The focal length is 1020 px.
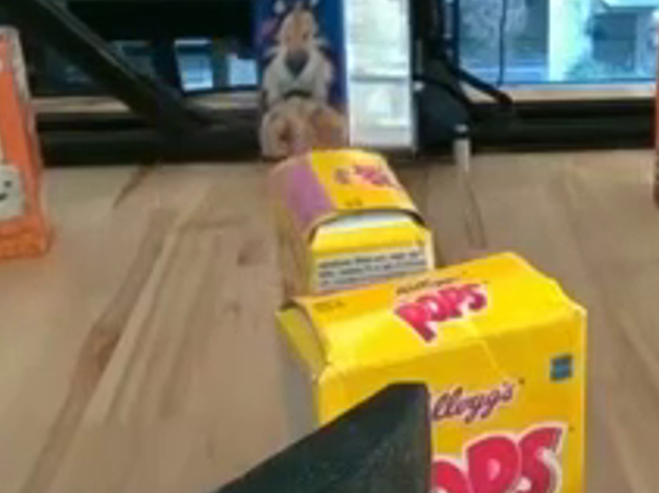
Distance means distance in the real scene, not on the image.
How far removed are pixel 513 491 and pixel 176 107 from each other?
0.549 meters

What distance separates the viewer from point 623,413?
0.425 meters

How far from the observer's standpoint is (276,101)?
52.8 cm

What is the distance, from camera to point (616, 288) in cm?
53.7

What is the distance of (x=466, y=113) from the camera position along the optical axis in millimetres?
776

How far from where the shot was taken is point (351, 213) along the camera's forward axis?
321 millimetres

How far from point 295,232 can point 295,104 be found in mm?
193

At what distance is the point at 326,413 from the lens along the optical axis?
0.245 m

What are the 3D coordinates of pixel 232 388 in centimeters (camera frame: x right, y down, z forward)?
(-4.0, 6.4, 47.8)

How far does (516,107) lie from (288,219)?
484 mm

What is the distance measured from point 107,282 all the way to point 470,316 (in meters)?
0.372

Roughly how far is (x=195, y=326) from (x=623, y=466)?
23.7 centimetres

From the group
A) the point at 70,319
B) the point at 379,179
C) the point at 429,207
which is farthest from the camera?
the point at 429,207

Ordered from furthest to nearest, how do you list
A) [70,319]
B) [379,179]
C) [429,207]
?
[429,207] → [70,319] → [379,179]

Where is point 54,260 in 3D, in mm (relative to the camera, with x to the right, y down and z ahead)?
(-149, 8, 627)

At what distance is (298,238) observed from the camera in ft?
1.085

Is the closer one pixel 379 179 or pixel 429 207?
pixel 379 179

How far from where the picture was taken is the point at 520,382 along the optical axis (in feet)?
0.845

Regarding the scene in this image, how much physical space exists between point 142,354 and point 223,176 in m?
0.247

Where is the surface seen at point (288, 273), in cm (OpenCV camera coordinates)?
(-1.2, 0.9, 35.8)

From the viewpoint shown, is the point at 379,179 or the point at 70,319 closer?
the point at 379,179

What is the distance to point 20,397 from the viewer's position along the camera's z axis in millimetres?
487
